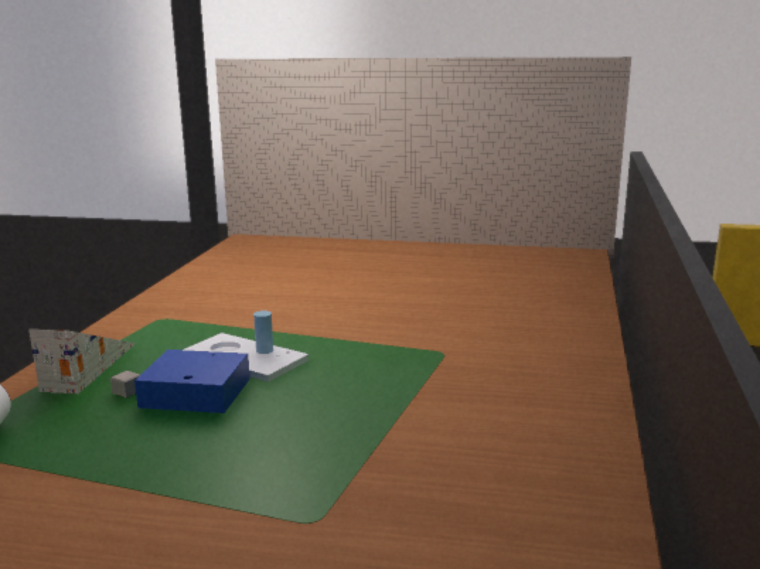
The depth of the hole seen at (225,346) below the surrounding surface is 7 millimetres.
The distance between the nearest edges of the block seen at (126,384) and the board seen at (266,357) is 96 millimetres.
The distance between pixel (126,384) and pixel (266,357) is 174 millimetres.
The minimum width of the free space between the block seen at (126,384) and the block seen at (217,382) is 13 millimetres.
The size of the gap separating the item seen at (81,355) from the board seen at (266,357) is 76 millimetres.
